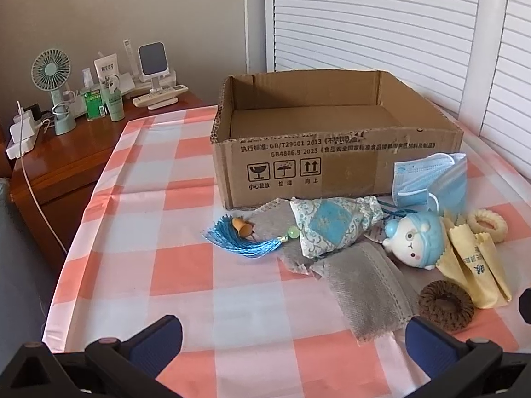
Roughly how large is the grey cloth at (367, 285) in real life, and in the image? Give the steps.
True size ≈ 7.5 cm
Endpoints: (343, 249), (396, 330)
Size in the image = sqrt((396 - 343)^2 + (330 - 249)^2) = 97 px
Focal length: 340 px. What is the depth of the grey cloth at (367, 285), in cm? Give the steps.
Depth = focal length * true size / size in the image = 340 * 7.5 / 97 = 26.3 cm
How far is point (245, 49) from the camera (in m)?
1.015
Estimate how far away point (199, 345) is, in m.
0.232
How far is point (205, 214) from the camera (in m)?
0.340
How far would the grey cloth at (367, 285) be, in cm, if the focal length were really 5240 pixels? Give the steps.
Depth = focal length * true size / size in the image = 5240 * 7.5 / 97 = 405.2 cm
